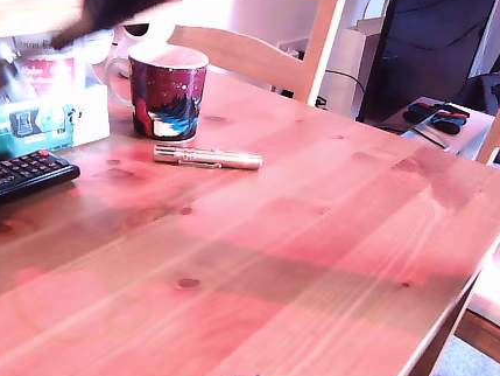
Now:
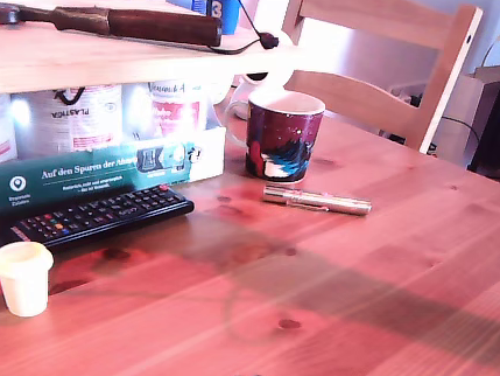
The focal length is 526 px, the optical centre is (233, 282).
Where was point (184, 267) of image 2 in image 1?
[74, 236]
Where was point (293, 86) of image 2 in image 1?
[177, 42]
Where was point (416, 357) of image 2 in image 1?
[312, 302]
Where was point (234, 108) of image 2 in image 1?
[115, 64]
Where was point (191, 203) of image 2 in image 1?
[76, 168]
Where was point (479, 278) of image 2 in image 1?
[367, 221]
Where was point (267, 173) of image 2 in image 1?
[156, 132]
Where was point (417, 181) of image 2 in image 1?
[306, 133]
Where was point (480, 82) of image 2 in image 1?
[362, 34]
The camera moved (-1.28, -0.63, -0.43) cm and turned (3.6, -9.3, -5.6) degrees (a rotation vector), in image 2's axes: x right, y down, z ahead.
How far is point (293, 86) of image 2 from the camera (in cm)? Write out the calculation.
Match in image 1: (177, 42)
Lens distortion: small
Without the rotation = (177, 42) rotated by (-3.6, 9.3, 5.6) degrees = (284, 81)
Shift in x = 284 - 293 = -9 px, too small to triangulate
Estimated depth: about 103.0 cm
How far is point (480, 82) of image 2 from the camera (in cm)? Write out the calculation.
Match in image 1: (362, 34)
Lens distortion: small
Without the rotation = (362, 34) rotated by (-3.6, 9.3, 5.6) degrees = (475, 78)
Shift in x = 475 - 480 = -5 px, too small to triangulate
Estimated depth: about 151.9 cm
